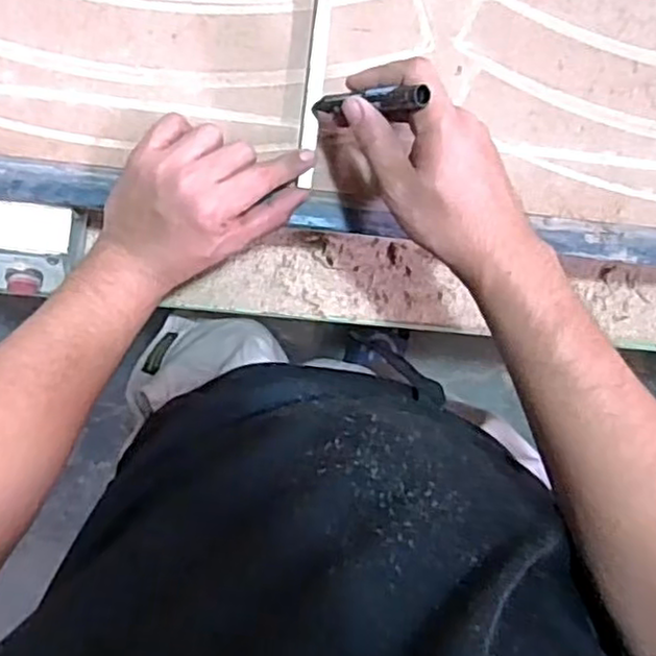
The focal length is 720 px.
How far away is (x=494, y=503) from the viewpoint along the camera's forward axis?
1.335 ft

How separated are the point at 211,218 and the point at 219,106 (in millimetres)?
107

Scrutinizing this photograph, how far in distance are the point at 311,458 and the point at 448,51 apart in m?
0.346

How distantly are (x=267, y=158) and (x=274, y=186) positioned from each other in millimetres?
28

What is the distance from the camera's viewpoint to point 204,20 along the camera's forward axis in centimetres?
52.3

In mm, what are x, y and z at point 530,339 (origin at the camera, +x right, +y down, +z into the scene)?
(121, 5, 444)

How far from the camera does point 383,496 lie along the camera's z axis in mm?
375

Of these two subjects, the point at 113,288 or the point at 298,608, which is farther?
the point at 113,288

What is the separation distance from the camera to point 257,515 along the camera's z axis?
0.352m

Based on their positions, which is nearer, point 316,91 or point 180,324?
point 316,91

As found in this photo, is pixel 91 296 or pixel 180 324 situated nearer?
pixel 91 296

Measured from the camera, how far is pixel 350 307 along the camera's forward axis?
2.255ft

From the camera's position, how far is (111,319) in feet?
1.589

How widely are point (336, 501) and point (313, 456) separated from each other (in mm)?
38

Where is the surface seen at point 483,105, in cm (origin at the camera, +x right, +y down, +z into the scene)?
(12.5, -18.1, 57.2)

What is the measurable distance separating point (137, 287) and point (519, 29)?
1.185 feet

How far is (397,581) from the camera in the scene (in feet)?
1.068

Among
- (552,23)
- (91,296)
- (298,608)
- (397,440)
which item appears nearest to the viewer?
(298,608)

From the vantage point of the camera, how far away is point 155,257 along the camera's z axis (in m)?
0.511

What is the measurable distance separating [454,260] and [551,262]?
0.198ft

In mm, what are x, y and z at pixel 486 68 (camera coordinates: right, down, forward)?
(127, -209, 564)

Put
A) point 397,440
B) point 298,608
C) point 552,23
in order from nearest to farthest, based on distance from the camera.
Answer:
point 298,608 < point 397,440 < point 552,23

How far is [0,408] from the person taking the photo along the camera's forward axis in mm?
407
